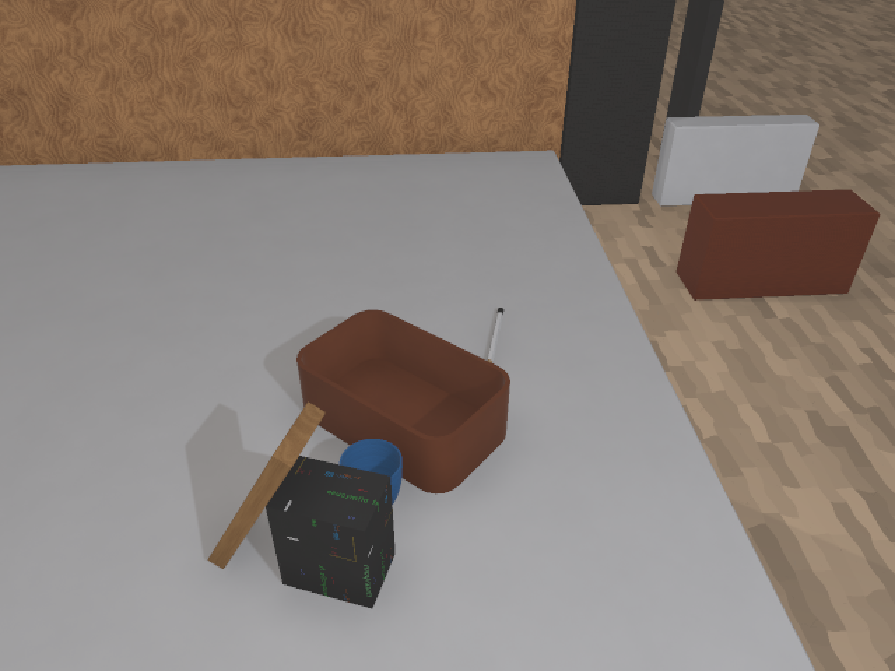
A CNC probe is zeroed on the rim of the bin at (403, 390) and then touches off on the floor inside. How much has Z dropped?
approximately 0.06 meters
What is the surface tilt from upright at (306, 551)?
approximately 0 deg
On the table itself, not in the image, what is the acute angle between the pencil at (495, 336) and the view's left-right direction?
approximately 79 deg
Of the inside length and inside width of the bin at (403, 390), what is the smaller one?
approximately 0.10 meters
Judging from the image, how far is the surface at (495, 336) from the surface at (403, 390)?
approximately 0.13 meters
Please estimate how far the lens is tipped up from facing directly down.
approximately 53 deg
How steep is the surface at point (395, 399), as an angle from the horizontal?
approximately 0 deg
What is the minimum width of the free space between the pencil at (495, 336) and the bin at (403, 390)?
approximately 0.05 meters
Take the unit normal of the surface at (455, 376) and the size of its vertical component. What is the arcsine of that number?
approximately 0 deg
